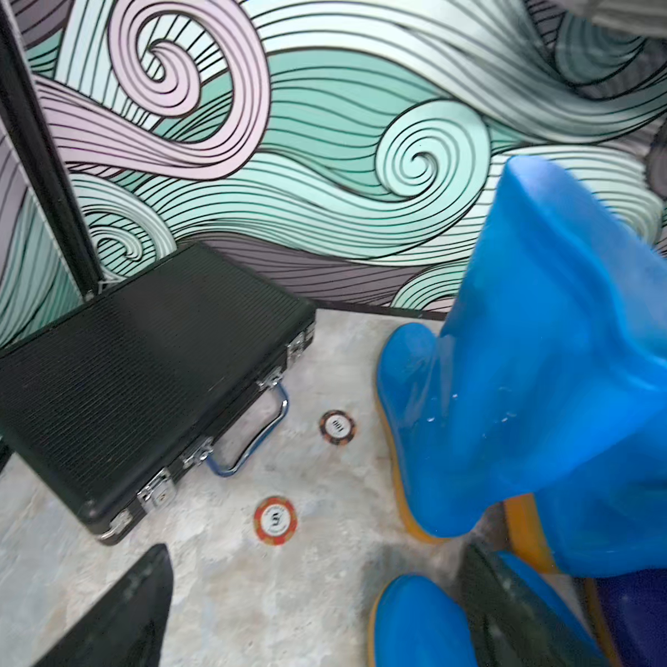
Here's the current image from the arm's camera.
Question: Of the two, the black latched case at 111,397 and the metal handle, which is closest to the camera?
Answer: the black latched case

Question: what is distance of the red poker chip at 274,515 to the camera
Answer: approximately 0.346 metres

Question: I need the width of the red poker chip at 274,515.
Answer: approximately 0.039 metres

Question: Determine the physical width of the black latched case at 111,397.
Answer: approximately 0.282 metres

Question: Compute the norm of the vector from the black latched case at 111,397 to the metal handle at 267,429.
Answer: approximately 0.150 metres

